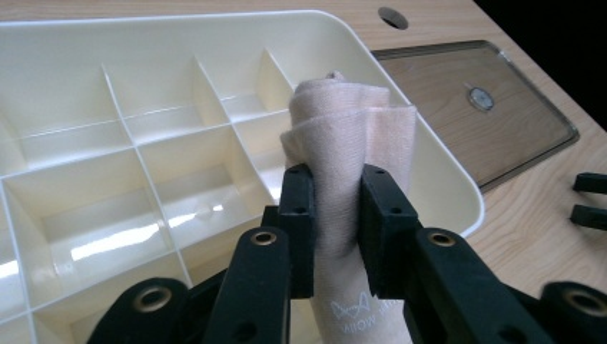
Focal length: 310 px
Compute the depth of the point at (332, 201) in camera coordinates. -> 9.1 cm
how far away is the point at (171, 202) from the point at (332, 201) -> 15.2 cm
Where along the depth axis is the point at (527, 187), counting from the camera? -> 34.7 cm
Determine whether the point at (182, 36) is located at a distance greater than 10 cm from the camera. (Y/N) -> Y
